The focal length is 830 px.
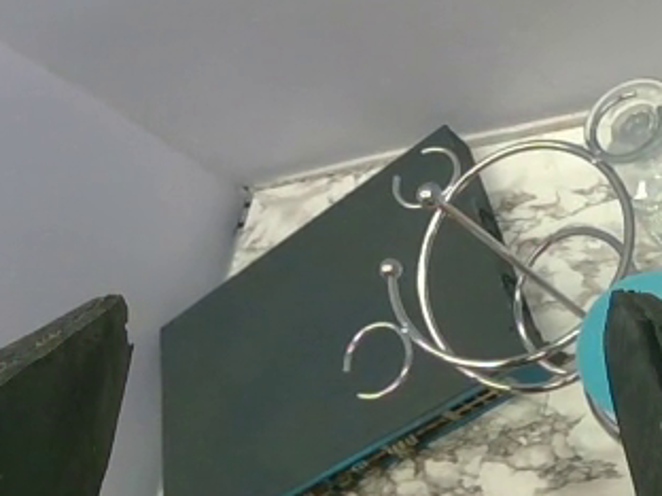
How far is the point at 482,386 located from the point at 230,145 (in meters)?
0.51

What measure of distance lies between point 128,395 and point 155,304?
115 mm

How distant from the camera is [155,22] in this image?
33.21 inches

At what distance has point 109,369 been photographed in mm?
143

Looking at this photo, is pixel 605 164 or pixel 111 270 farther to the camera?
pixel 111 270

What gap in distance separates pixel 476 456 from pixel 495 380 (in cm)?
7.8

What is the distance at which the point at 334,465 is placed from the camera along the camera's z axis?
2.492 feet

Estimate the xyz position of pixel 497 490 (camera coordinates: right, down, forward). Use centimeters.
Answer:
(13.8, 20.0, 68.6)

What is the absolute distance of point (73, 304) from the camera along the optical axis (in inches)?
38.61

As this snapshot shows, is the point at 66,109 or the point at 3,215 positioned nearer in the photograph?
the point at 3,215

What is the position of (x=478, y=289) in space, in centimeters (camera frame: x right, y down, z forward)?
(13.1, 3.6, 73.4)

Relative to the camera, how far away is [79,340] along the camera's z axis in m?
0.13

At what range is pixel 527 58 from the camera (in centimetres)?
74.7

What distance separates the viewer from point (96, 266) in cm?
100.5

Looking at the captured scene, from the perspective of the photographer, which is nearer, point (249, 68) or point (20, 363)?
point (20, 363)

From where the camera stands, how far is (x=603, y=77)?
0.74 metres

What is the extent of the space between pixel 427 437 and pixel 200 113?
47.8cm
